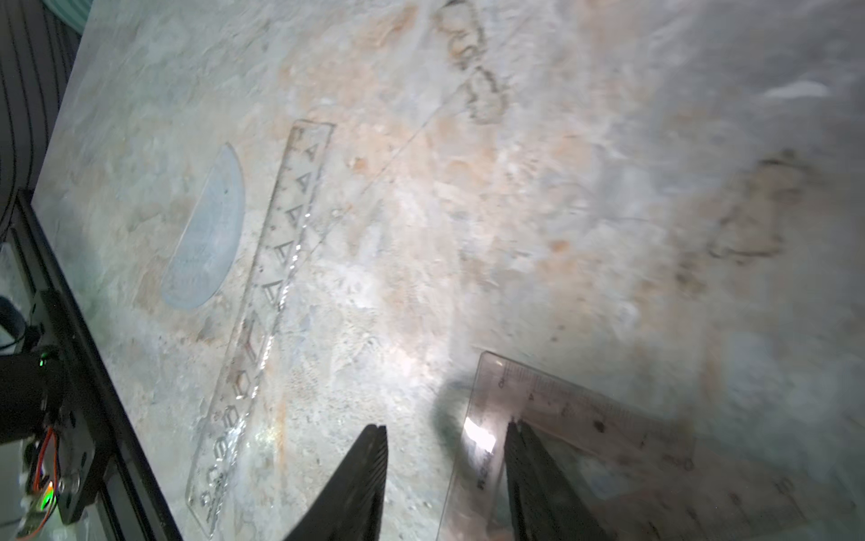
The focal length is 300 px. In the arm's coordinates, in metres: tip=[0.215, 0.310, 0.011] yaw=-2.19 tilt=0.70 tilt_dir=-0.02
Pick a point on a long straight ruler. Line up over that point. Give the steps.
Long straight ruler: at (686, 492)
Where the gripper would land: (453, 428)
Gap right in the picture ≈ 0.064 m
Gap up in the picture ≈ -0.004 m
Picture right, in the arm's axes = (cos(yaw), sin(yaw)) = (cos(-2.19), sin(-2.19)) = (-0.580, -0.814)
Picture up, in the arm's axes = (-sin(yaw), cos(yaw)) = (0.814, -0.580)
Move = gap right × picture right + gap up × picture up = 0.064 × (-0.580, -0.814) + (-0.004) × (0.814, -0.580) = (-0.040, -0.050) m
Target = tip + move = (0.215, 0.310) + (-0.040, -0.050) = (0.175, 0.260) m
Distance to move = √((-0.040)² + (-0.050)²) = 0.064 m
Lined up before the move (within 0.02 m)? 0.064 ≥ 0.02, so no
